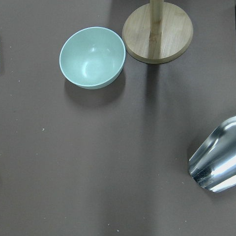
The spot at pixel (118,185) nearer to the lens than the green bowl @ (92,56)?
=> yep
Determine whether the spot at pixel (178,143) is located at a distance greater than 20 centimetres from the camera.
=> yep
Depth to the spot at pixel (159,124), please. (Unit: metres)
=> I'd say 0.451 metres.
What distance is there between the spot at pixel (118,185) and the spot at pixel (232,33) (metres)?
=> Just about 0.389 metres.
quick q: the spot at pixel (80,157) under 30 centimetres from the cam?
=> nope
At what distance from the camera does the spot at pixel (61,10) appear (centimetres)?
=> It's roughly 56.3 centimetres from the lens.
